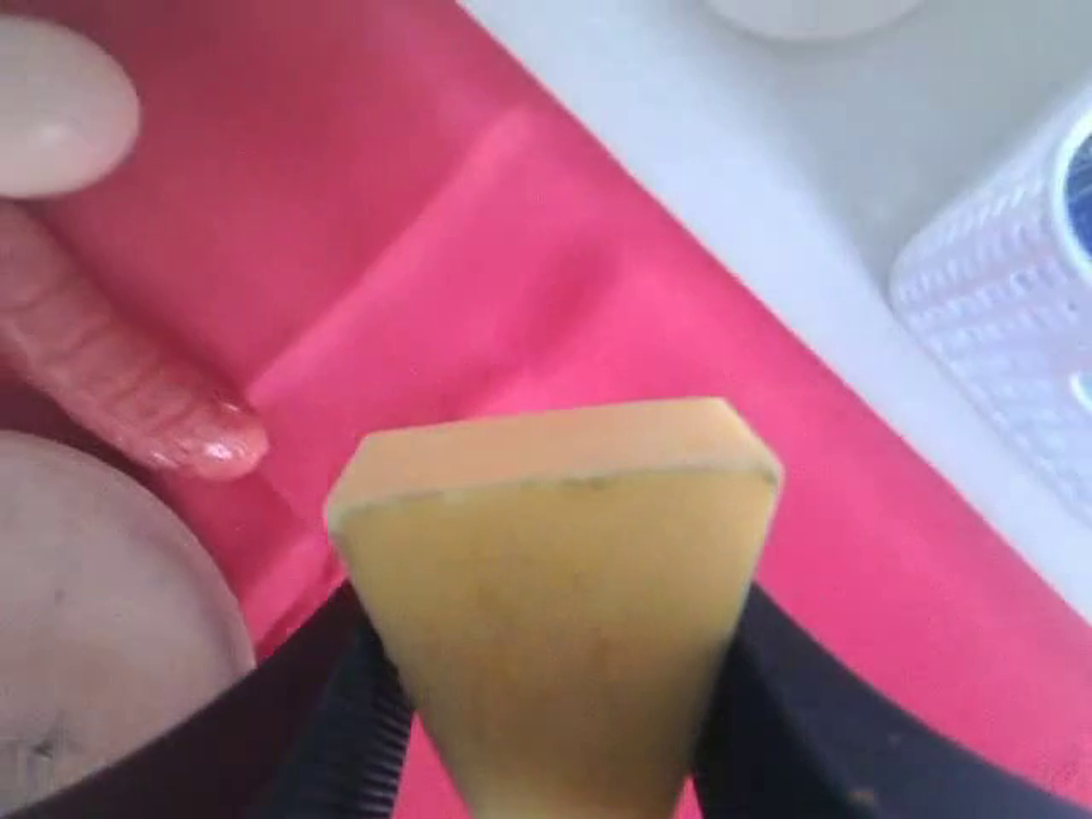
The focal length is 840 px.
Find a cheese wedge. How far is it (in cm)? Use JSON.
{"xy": [551, 567], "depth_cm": 8.2}
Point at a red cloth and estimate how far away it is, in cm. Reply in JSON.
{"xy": [354, 212], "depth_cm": 23.0}
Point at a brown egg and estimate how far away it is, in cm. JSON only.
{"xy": [70, 106], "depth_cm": 20.6}
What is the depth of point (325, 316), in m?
0.230
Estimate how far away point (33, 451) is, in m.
0.213
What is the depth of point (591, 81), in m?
0.241
